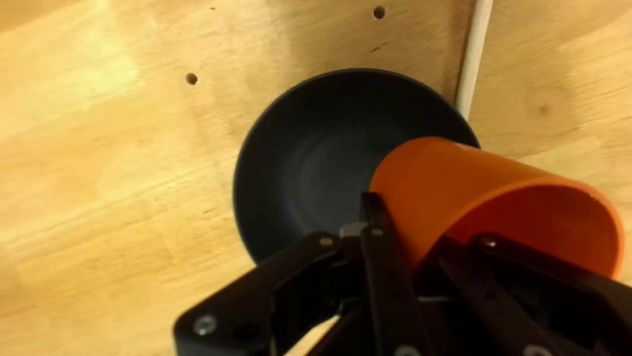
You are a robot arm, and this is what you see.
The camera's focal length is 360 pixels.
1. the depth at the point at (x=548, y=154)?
about 0.297 metres
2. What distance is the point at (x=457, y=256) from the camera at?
about 0.107 metres
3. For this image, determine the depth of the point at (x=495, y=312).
about 0.081 metres
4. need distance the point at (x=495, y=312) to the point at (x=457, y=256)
about 0.026 metres
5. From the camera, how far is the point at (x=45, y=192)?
about 0.324 metres
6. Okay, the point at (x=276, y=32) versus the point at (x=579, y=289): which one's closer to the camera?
the point at (x=579, y=289)
